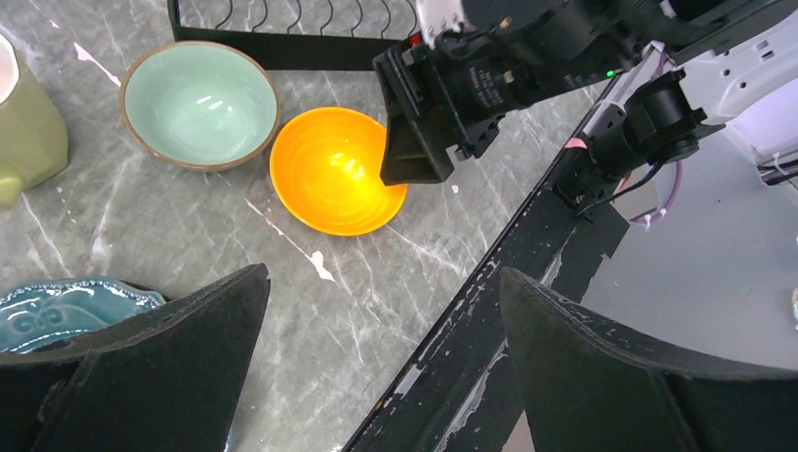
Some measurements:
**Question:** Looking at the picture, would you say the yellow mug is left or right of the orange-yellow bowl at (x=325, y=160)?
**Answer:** Left

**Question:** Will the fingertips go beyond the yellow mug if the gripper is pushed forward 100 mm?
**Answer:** No

